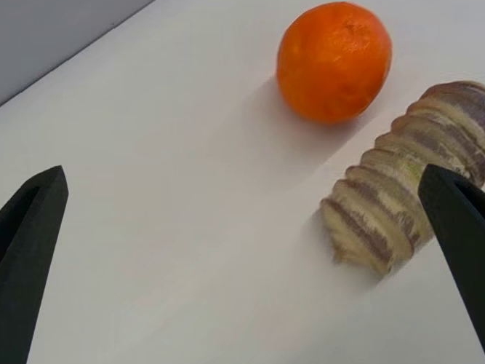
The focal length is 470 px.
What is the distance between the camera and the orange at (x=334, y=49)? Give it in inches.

Looks like 11.3 inches.

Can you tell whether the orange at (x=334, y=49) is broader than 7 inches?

no

